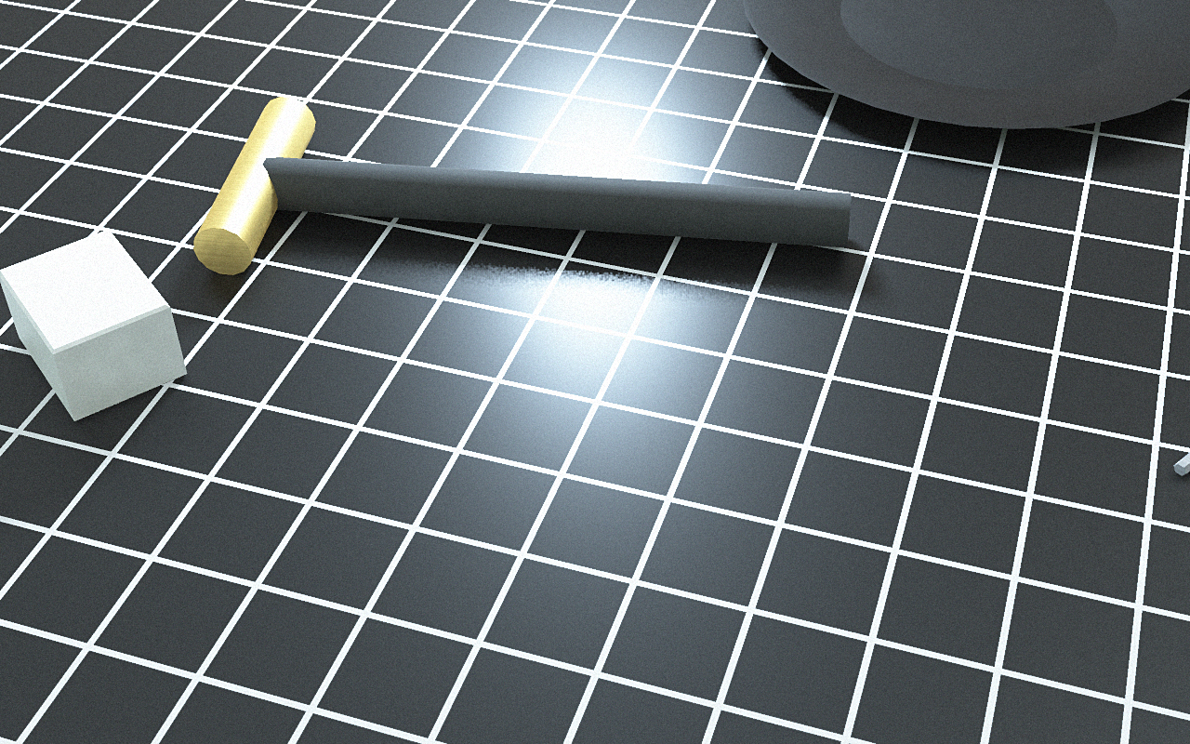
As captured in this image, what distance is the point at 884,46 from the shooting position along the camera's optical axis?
2.822 ft

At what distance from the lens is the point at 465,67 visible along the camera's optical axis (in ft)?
2.821

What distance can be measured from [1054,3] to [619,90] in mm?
258

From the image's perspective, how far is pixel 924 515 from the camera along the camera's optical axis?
23.91 inches

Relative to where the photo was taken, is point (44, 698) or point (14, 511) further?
point (14, 511)

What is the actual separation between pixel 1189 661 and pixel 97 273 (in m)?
0.454

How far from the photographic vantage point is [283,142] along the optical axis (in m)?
0.765

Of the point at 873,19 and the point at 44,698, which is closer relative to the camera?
the point at 44,698

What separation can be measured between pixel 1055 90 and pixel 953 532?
31.5 centimetres

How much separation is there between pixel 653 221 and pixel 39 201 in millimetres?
301

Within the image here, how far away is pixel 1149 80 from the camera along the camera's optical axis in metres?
0.814

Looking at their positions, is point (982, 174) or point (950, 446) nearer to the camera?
point (950, 446)

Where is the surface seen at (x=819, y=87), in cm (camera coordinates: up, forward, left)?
(15.0, 83.8, -11.9)

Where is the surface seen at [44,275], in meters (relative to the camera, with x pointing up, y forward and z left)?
(0.040, 0.665, 0.231)

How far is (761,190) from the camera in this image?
2.381 feet

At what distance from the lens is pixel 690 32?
0.884 meters

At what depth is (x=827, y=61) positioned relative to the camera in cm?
83.4
